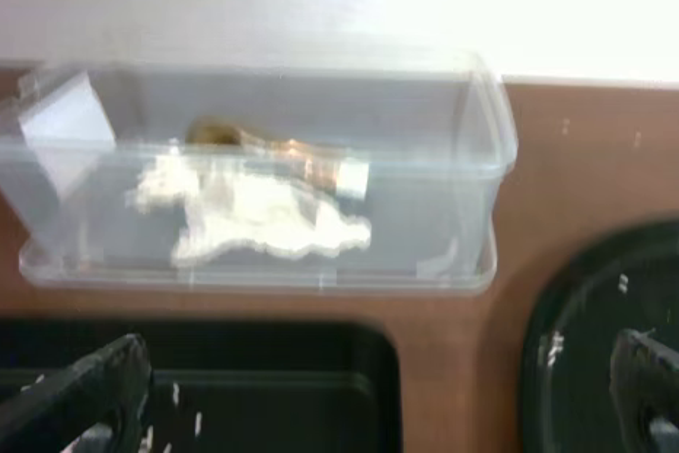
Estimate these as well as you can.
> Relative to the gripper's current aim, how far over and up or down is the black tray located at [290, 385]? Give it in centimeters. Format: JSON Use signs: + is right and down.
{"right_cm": -5, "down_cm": 13}
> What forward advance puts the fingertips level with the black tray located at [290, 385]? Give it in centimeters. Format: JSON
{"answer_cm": 11}
